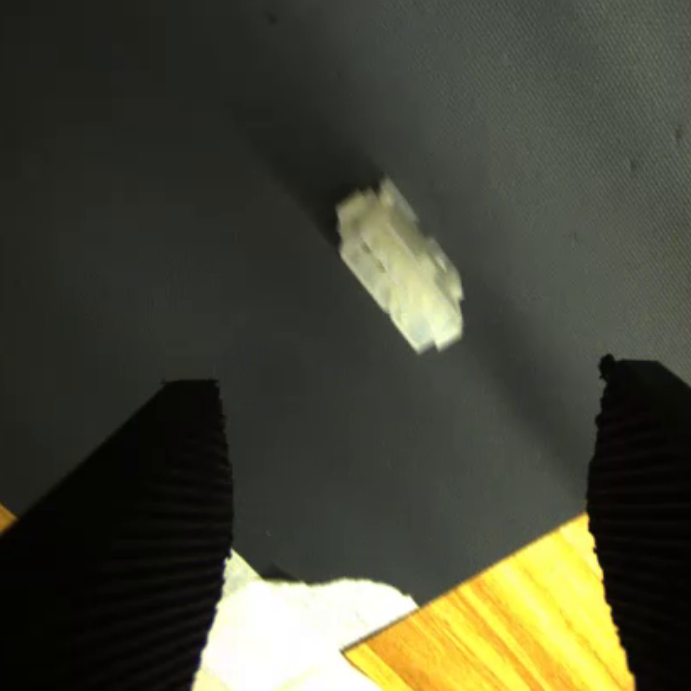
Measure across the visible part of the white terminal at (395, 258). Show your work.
Physical size ≈ 3.3 cm
Opposite edges: (351, 197), (454, 339)
Apparent size = √((454 − 351)² + (339 − 197)²) = 175 px
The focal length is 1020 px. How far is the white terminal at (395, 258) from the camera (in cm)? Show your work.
Depth = focal length × physical size ÷ apparent size = 1020 × 3.3 ÷ 175 = 19.2 cm
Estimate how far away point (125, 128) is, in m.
0.18
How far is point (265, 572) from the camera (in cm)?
22.5
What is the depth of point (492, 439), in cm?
21.5
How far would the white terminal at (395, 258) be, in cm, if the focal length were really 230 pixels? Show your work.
Depth = focal length × physical size ÷ apparent size = 230 × 3.3 ÷ 175 = 4.3 cm
